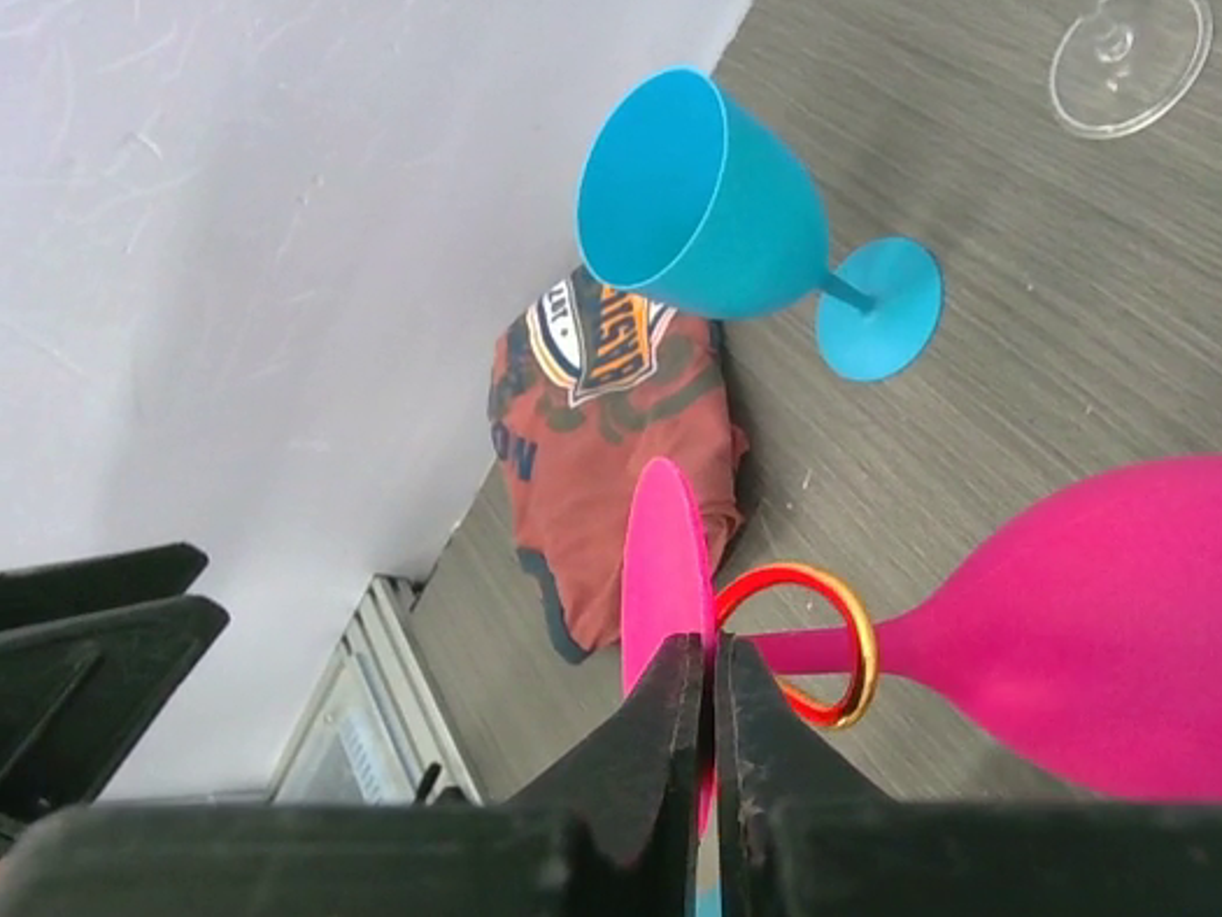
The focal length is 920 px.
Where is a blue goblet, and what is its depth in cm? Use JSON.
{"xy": [748, 233], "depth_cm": 34.0}
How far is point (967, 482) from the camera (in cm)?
42.2
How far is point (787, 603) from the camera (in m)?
0.486
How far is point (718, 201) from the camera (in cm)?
32.1
